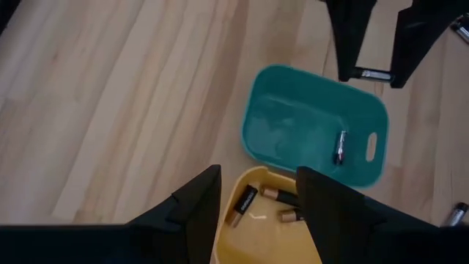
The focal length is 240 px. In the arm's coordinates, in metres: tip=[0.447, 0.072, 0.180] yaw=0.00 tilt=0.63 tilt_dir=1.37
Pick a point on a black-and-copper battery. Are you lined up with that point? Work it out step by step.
Black-and-copper battery: at (242, 205)
Going straight down, the gripper lands at: (223, 189)
Error right in the image ≈ 0.020 m
Error up in the image ≈ -0.018 m
Image right, in the arm's axes = (cos(yaw), sin(yaw)) = (cos(0.00), sin(0.00)) = (1.000, 0.000)
Image up, in the arm's axes = (-sin(yaw), cos(yaw)) = (0.000, 1.000)
Move = error right × image right + error up × image up = 0.020 × (1.000, 0.000) + (-0.018) × (0.000, 1.000) = (0.020, -0.018) m
Target = tip + move = (0.447, 0.072) + (0.020, -0.018) = (0.467, 0.054) m
Distance to move = √(0.020² + (-0.018)²) = 0.027 m
Lined up (within 0.02 m)? 0.027 ≥ 0.02, so no
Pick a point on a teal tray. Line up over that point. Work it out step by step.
Teal tray: at (303, 107)
Going straight down, the gripper lands at: (223, 189)
Error right in the image ≈ 0.100 m
Error up in the image ≈ 0.103 m
Image right, in the arm's axes = (cos(yaw), sin(yaw)) = (cos(0.00), sin(0.00)) = (1.000, 0.000)
Image up, in the arm's axes = (-sin(yaw), cos(yaw)) = (0.000, 1.000)
Move = error right × image right + error up × image up = 0.100 × (1.000, 0.000) + 0.103 × (0.000, 1.000) = (0.100, 0.103) m
Target = tip + move = (0.447, 0.072) + (0.100, 0.103) = (0.547, 0.175) m
Distance to move = √(0.100² + 0.103²) = 0.144 m
Lined up to begin with (within 0.02 m)? 0.144 ≥ 0.02, so no
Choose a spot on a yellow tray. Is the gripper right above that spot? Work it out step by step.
Yellow tray: at (264, 241)
Going straight down, the gripper lands at: (223, 189)
Error right in the image ≈ 0.047 m
Error up in the image ≈ -0.057 m
Image right, in the arm's axes = (cos(yaw), sin(yaw)) = (cos(0.00), sin(0.00)) = (1.000, 0.000)
Image up, in the arm's axes = (-sin(yaw), cos(yaw)) = (0.000, 1.000)
Move = error right × image right + error up × image up = 0.047 × (1.000, 0.000) + (-0.057) × (0.000, 1.000) = (0.047, -0.057) m
Target = tip + move = (0.447, 0.072) + (0.047, -0.057) = (0.494, 0.015) m
Distance to move = √(0.047² + (-0.057)²) = 0.074 m
Lined up (within 0.02 m)? 0.074 ≥ 0.02, so no
